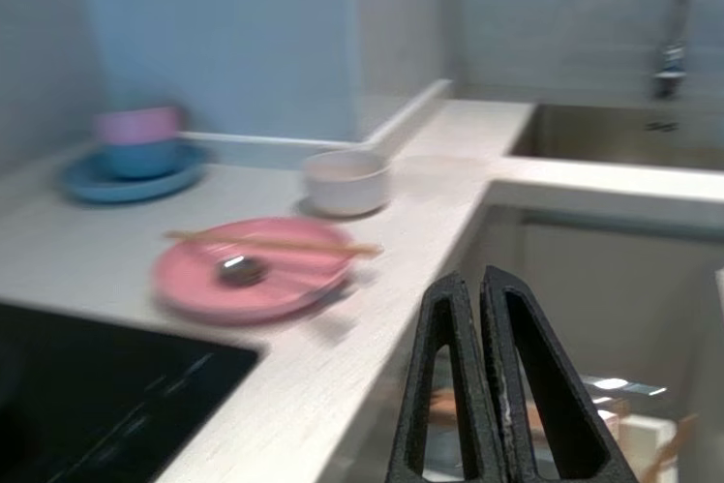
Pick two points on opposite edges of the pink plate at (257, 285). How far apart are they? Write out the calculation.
Actual span ~ 17.0 cm
Opposite edges: (152, 275), (327, 292)
Apparent span = sqrt((327 - 152)**2 + (292 - 275)**2) = 176 px
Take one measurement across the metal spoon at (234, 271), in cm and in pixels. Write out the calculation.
Actual span ~ 4.6 cm
Opposite edges: (217, 271), (266, 271)
Apparent span = 266 - 217 = 49 px
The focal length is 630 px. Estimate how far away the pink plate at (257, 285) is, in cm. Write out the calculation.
Depth = focal length * actual span / apparent span = 630 * 17.0 / 176 = 60.9 cm
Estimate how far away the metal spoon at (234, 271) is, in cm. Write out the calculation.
Depth = focal length * actual span / apparent span = 630 * 4.6 / 49 = 59.1 cm
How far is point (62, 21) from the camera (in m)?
0.847
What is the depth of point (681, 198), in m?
0.819
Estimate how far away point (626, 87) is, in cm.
134.9
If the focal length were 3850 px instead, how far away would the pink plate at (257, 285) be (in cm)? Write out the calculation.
Depth = focal length * actual span / apparent span = 3850 * 17.0 / 176 = 371.9 cm
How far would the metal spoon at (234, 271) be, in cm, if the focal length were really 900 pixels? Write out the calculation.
Depth = focal length * actual span / apparent span = 900 * 4.6 / 49 = 84.5 cm
